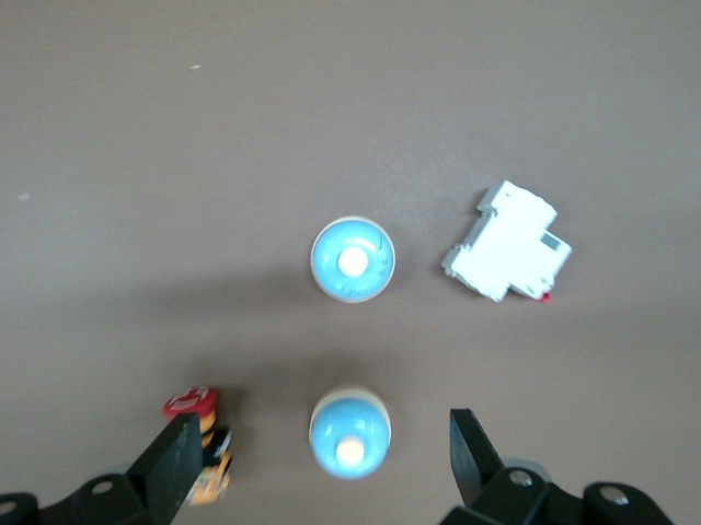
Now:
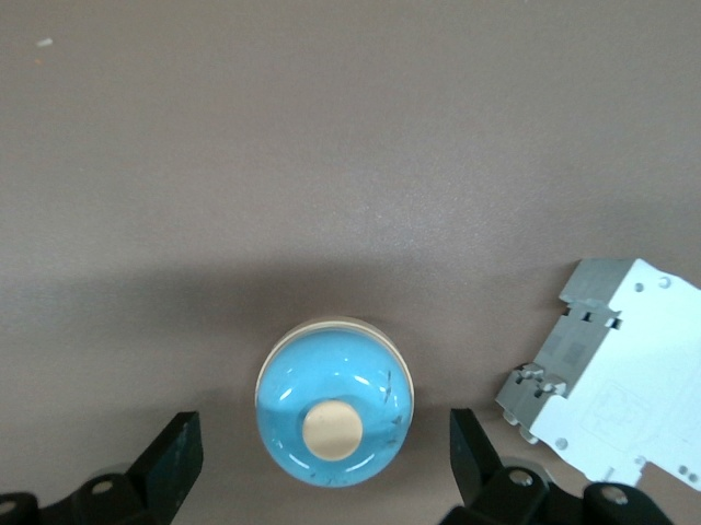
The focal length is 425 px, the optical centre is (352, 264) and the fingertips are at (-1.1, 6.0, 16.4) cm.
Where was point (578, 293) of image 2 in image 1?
[484, 203]
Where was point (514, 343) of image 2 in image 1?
[451, 233]
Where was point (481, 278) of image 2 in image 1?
[434, 197]
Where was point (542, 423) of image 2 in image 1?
[457, 263]
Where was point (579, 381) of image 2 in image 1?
[476, 242]
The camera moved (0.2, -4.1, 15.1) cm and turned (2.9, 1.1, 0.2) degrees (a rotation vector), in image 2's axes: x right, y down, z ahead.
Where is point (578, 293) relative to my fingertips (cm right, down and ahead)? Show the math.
Same point in image 1: (484, 203)
Lens distortion: small
Corrected for the turn = (484, 203) rotated by (-2.9, -1.1, -0.2) degrees = (474, 225)
Parallax in x = 474 - 578 = -104 px
Pixels from centre = 474 - 352 = 122 px
Depth = (focal length * move right - pixels from centre * move ahead) / parallax = (425 * 0.2 - 122 * 15.1) / (-104) = (85 - 1842.2) / (-104) = -1757.2 / (-104) = 16.9 cm
Right of the camera = (x - centre x) * depth / focal length = (578 - 352) * 16.9 / 425 = 9.0 cm
Down from the camera = (y - centre y) * depth / focal length = (293 - 264) * 16.9 / 425 = 1.2 cm
Offset = (right, down, depth) - fingertips = (9.0, 1.2, 16.9) - (-1.1, 6.0, 16.4) = (10.1, -4.8, 0.5) cm
Would the fingertips close on that exact spot? no
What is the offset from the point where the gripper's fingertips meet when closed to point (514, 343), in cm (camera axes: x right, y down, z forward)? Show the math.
Same point in image 1: (451, 233)
Lens distortion: small
Corrected for the turn = (451, 233) rotated by (-2.9, -1.1, -0.2) degrees = (442, 254)
Parallax in y = 254 - 343 = -89 px
Pixels from centre = 254 - 264 = -10 px
Depth = (focal length * move down - pixels from centre * move ahead) / parallax = (425 * (-4.1) - (-10) * 15.1) / (-89) = (-1742.5 - (-151)) / (-89) = -1591.5 / (-89) = 17.9 cm
Right of the camera = (x - centre x) * depth / focal length = (514 - 352) * 17.9 / 425 = 6.8 cm
Down from the camera = (y - centre y) * depth / focal length = (343 - 264) * 17.9 / 425 = 3.3 cm
Offset = (right, down, depth) - fingertips = (6.8, 3.3, 17.9) - (-1.1, 6.0, 16.4) = (7.9, -2.7, 1.5) cm
Would the fingertips close on that exact spot? no
